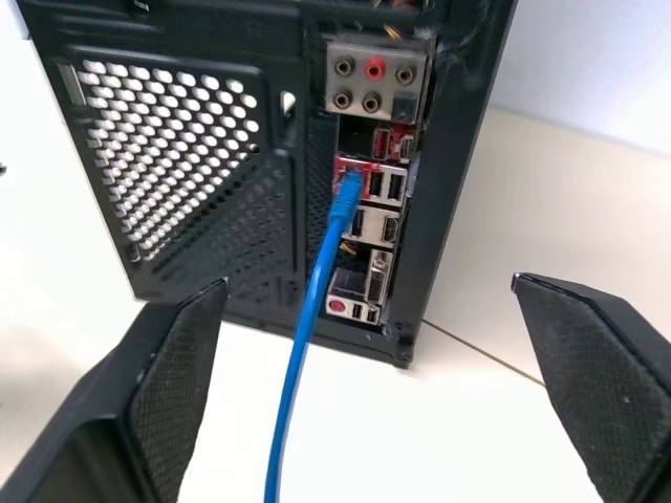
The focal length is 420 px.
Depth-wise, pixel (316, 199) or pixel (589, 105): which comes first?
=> pixel (316, 199)
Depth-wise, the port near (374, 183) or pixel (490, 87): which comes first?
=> pixel (490, 87)
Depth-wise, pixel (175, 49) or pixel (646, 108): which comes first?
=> pixel (175, 49)
